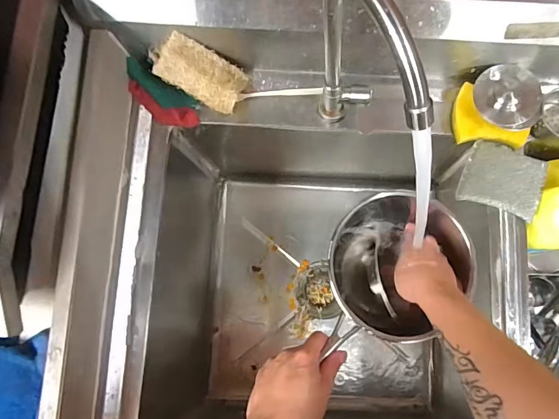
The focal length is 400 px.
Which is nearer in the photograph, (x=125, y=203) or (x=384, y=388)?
(x=125, y=203)

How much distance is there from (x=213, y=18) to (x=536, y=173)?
1.513 feet

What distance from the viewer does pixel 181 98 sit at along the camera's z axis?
588 millimetres

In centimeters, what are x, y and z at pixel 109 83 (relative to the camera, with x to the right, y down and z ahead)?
(-20.8, -15.7, 55.4)

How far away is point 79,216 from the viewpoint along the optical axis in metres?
0.501

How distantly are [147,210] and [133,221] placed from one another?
2.3 centimetres

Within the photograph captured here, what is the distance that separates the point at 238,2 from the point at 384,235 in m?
0.339

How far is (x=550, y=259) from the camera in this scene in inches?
29.44

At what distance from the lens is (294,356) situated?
43.5 centimetres

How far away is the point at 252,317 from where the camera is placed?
797mm

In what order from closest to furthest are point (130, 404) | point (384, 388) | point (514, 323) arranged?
point (514, 323) < point (130, 404) < point (384, 388)

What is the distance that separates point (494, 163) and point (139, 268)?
49.8 cm

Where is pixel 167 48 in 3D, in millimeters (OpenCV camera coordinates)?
(-129, -194, 521)

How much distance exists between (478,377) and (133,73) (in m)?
0.558

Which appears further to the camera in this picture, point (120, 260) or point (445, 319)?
point (120, 260)

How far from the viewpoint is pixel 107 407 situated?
0.527m

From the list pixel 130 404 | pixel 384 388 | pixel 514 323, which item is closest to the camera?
pixel 514 323

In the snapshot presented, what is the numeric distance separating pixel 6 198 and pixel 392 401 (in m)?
0.675

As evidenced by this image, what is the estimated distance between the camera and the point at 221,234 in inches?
32.34

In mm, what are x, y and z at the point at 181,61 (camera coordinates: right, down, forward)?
(-114, -181, 527)

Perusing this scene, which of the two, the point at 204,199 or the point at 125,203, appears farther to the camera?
the point at 204,199

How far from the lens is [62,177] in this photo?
55.4 centimetres

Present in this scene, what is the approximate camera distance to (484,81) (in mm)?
500
